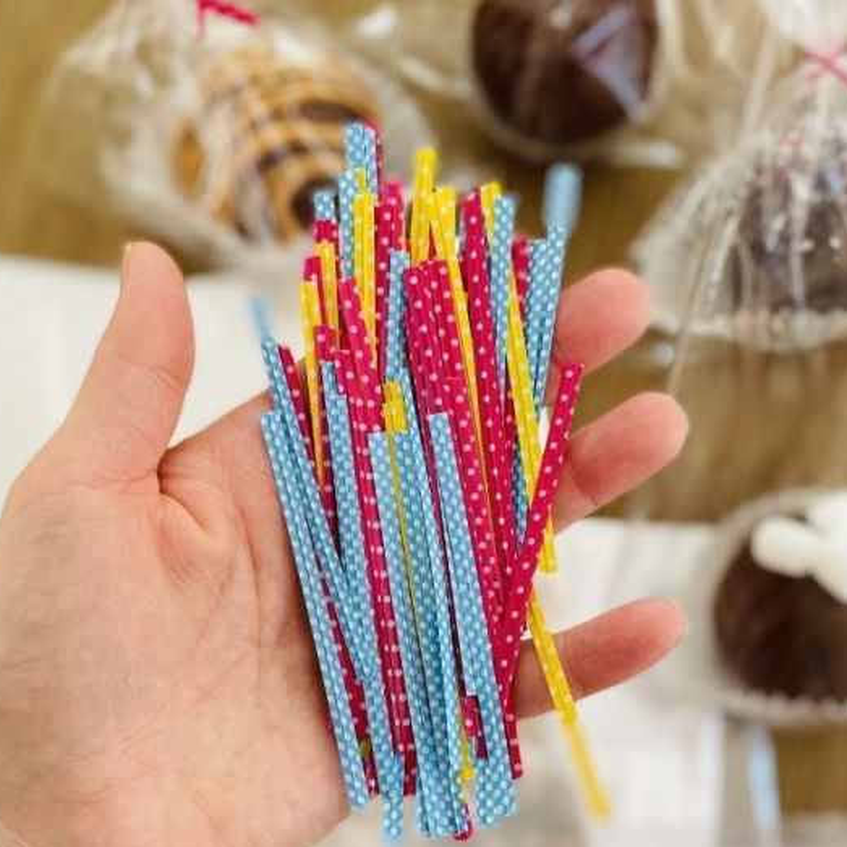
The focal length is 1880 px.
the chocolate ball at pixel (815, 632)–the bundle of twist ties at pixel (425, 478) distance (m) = 0.11
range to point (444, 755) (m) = 0.36
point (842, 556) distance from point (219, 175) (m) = 0.17
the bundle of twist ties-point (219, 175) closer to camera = bundle of twist ties
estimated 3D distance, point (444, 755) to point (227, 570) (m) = 0.05
